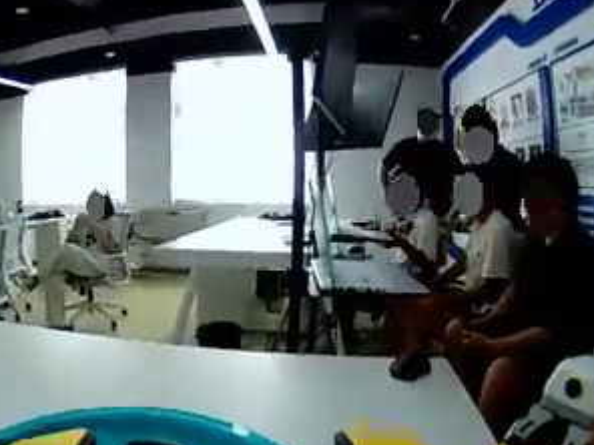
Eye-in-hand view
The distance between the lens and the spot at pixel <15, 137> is 4562 millimeters.
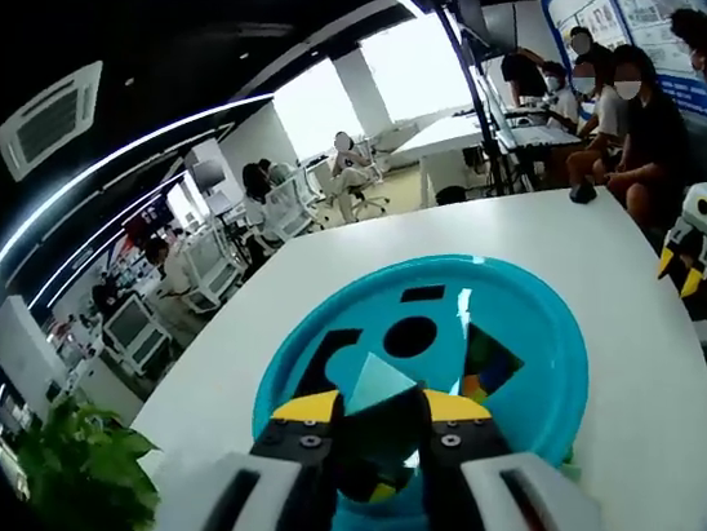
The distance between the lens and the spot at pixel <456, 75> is 3344 millimeters.
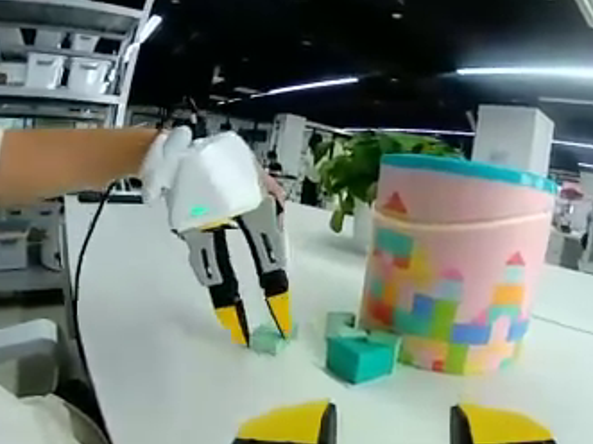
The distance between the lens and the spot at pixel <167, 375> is 285 millimeters.
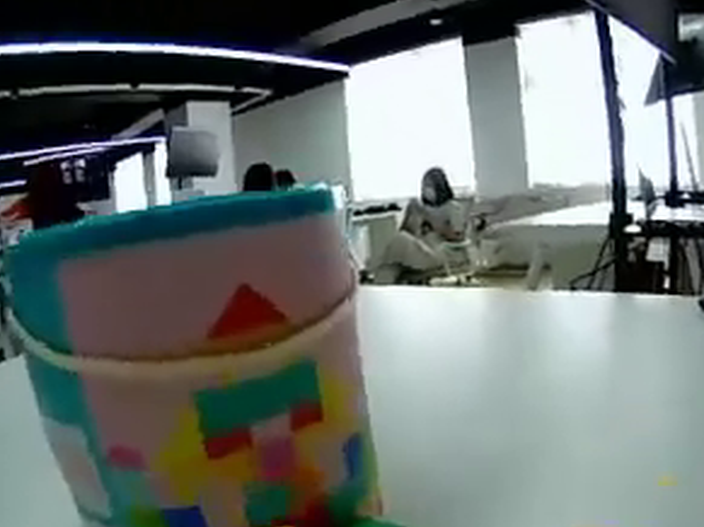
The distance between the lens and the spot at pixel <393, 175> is 5630 millimeters.
